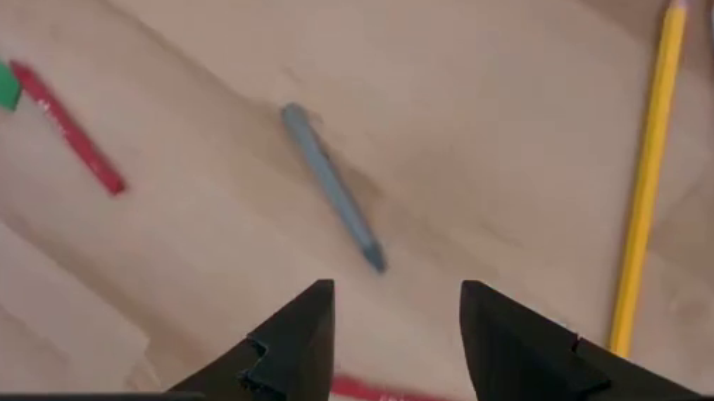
Question: Which lateral side of the fingertips, as seen in the photo, is the yellow pencil at pixel <647, 175> on?
Answer: right

Question: What horizontal direction, left or right, takes the grey crayon at pixel <333, 186> to the yellow pencil at pixel <647, 175> in this picture?
Answer: right

